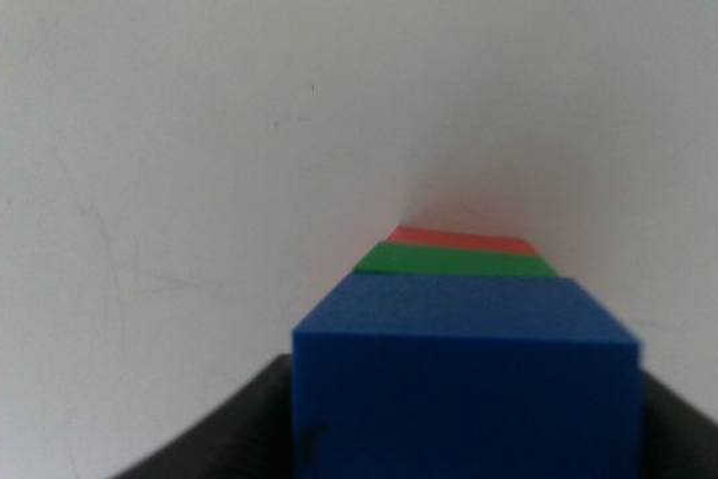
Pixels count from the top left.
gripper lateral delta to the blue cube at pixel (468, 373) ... right: 2mm
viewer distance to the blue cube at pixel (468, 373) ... 93mm
